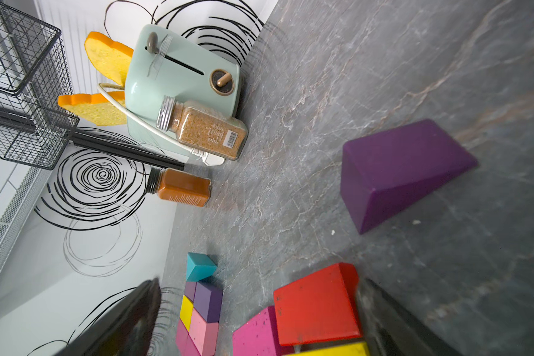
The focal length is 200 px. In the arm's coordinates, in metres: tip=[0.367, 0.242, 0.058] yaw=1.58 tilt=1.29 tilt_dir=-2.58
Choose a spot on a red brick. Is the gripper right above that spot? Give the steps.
Red brick: at (317, 303)
Going straight down, the gripper lands at: (319, 289)
Error right in the picture ~ -0.002 m
Error up in the picture ~ -0.006 m
Picture right, in the arm's axes = (cos(yaw), sin(yaw)) = (cos(1.58), sin(1.58)) = (-0.009, 1.000)
Picture up, in the arm's axes = (-sin(yaw), cos(yaw)) = (-1.000, -0.009)
Move = error right * picture right + error up * picture up = -0.002 * (-0.009, 1.000) + (-0.006) * (-1.000, -0.009) = (0.006, -0.002) m
Goal = tip + move = (0.367, 0.242) + (0.006, -0.002) = (0.373, 0.240) m
Length of the move = sqrt(0.006**2 + (-0.002)**2) = 0.006 m
Lined up (within 0.02 m)? 0.006 < 0.02, so yes
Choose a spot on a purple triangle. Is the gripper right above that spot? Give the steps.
Purple triangle: at (396, 170)
Going straight down, the gripper lands at: (319, 289)
Error right in the picture ~ 0.056 m
Error up in the picture ~ 0.040 m
Picture right, in the arm's axes = (cos(yaw), sin(yaw)) = (cos(1.58), sin(1.58)) = (-0.009, 1.000)
Picture up, in the arm's axes = (-sin(yaw), cos(yaw)) = (-1.000, -0.009)
Move = error right * picture right + error up * picture up = 0.056 * (-0.009, 1.000) + 0.040 * (-1.000, -0.009) = (-0.041, 0.056) m
Goal = tip + move = (0.367, 0.242) + (-0.041, 0.056) = (0.326, 0.298) m
Length of the move = sqrt((-0.041)**2 + 0.056**2) = 0.069 m
Lined up (within 0.02 m)? 0.069 >= 0.02, so no
